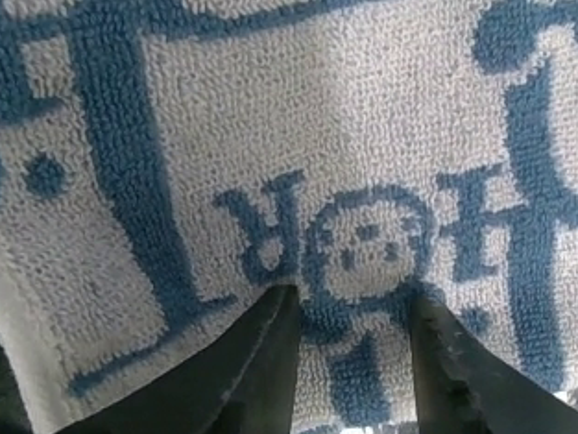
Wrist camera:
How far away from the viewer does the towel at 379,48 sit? ~12.5 centimeters.
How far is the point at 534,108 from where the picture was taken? ~13.4 centimeters.
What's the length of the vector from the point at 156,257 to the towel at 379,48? ~5.5 centimeters.
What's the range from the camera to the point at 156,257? ~13.4 centimeters.
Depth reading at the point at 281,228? ~13.6 centimeters.
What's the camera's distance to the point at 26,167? ~12.4 centimeters.
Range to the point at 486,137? ~13.5 centimeters.
